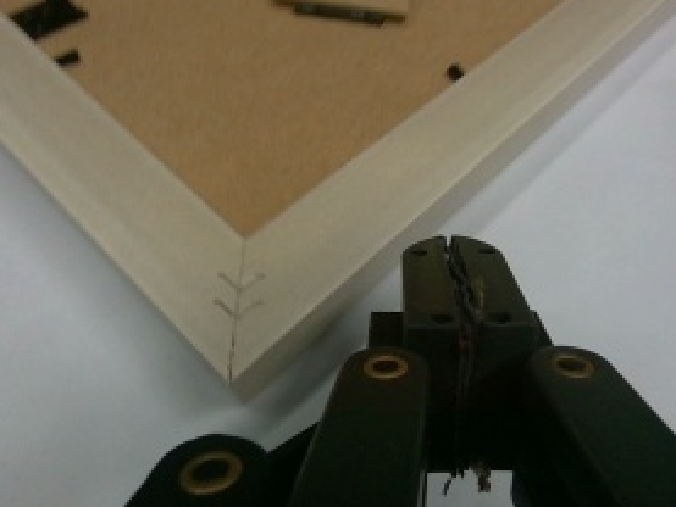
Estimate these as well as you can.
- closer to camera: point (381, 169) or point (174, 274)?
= point (174, 274)
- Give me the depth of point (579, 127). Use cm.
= 16.3
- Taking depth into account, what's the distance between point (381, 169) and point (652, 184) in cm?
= 8.2
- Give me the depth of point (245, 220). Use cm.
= 14.1
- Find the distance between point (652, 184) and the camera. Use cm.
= 15.1
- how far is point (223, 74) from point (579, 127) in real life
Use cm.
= 11.6
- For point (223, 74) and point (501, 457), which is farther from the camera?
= point (223, 74)
